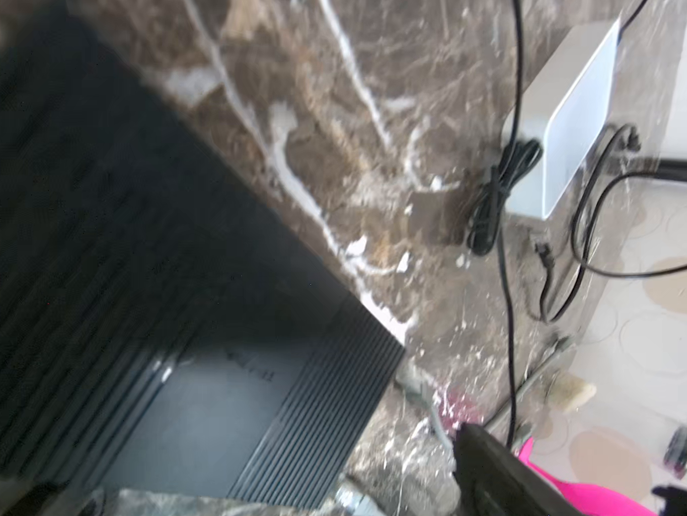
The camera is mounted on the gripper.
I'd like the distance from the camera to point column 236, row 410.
85 millimeters

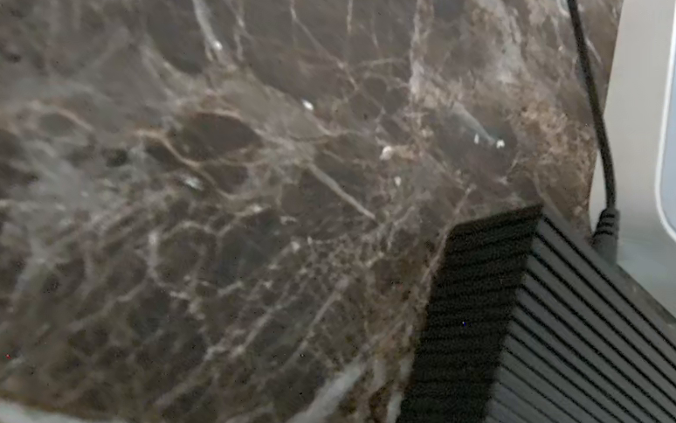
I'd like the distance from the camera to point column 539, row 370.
106 millimeters

